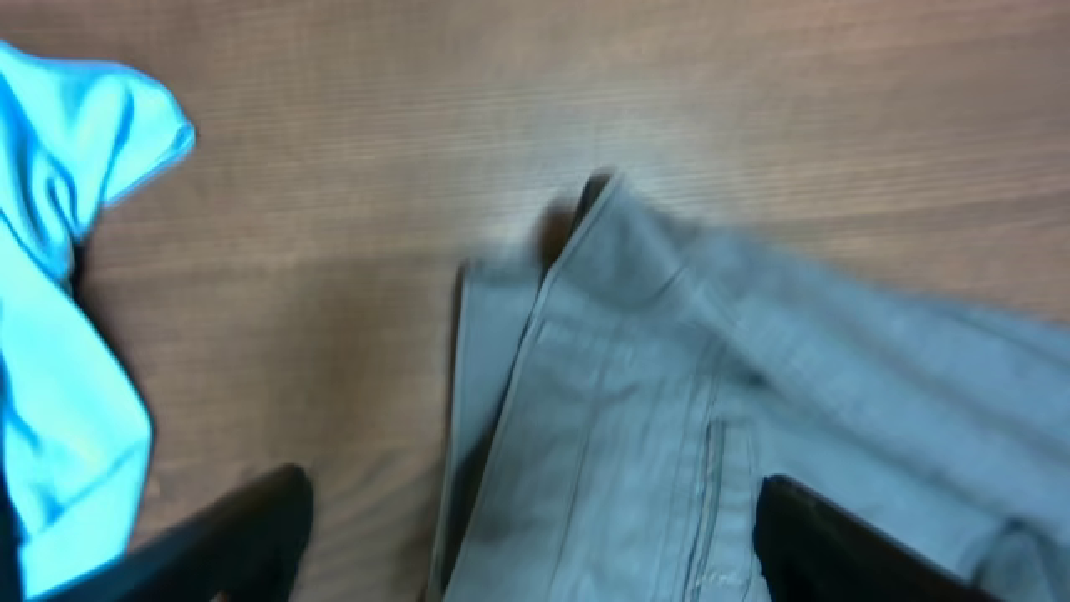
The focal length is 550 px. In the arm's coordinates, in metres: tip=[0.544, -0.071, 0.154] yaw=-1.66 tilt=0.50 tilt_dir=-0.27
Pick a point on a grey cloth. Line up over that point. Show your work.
Grey cloth: pixel (686, 367)
Spot straight below the gripper: (500, 387)
Offset right in the image ≈ 0.088 m
Offset up in the image ≈ 0.010 m
Image right, in the arm's axes = (cos(yaw), sin(yaw)) = (cos(-1.66), sin(-1.66)) = (-0.089, -0.996)
Image up, in the arm's axes = (-sin(yaw), cos(yaw)) = (0.996, -0.089)
Move = offset right × image right + offset up × image up = 0.088 × (-0.089, -0.996) + 0.010 × (0.996, -0.089) = (0.002, -0.089) m
Target = tip + move = (0.544, -0.071) + (0.002, -0.089) = (0.546, -0.160) m
Length of the move = √(0.002² + (-0.089)²) = 0.089 m
Lined up before moving (within 0.02 m)? 0.089 ≥ 0.02, so no
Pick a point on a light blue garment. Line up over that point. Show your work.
Light blue garment: pixel (94, 126)
Spot straight below the gripper: (500, 387)
Offset right in the image ≈ -0.174 m
Offset up in the image ≈ 0.110 m
Image right, in the arm's axes = (cos(yaw), sin(yaw)) = (cos(-1.66), sin(-1.66)) = (-0.089, -0.996)
Image up, in the arm's axes = (-sin(yaw), cos(yaw)) = (0.996, -0.089)
Move = offset right × image right + offset up × image up = -0.174 × (-0.089, -0.996) + 0.110 × (0.996, -0.089) = (0.125, 0.164) m
Target = tip + move = (0.544, -0.071) + (0.125, 0.164) = (0.669, 0.093) m
Length of the move = √(0.125² + 0.164²) = 0.206 m
Lined up before moving (within 0.02 m)? 0.206 ≥ 0.02, so no
